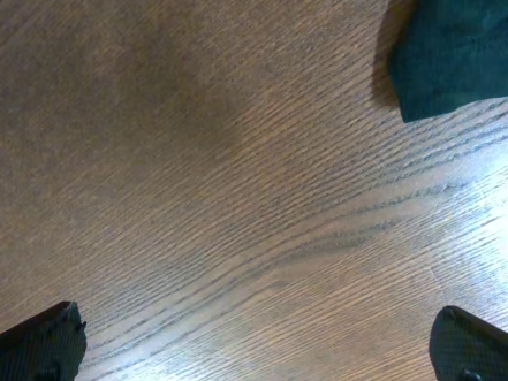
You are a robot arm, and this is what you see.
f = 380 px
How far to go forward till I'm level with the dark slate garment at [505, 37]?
The dark slate garment at [505, 37]: 81 millimetres.
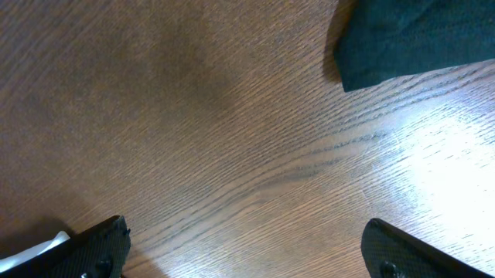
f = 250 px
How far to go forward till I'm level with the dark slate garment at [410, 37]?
The dark slate garment at [410, 37]: 80 millimetres.
